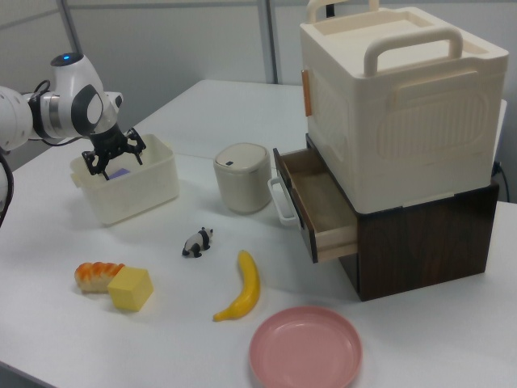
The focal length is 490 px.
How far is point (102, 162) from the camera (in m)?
1.222
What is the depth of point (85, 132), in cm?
101.9
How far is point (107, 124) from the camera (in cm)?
112.7
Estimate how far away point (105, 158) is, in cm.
121.1
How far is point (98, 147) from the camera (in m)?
1.175
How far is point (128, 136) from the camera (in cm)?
122.5
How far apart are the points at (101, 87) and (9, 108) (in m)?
0.344
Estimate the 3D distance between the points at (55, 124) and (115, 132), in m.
0.188
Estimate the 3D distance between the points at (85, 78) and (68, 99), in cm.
7.0
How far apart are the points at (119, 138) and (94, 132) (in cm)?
7.0
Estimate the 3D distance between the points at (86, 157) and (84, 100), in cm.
22.4
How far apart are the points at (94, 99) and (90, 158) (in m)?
0.211
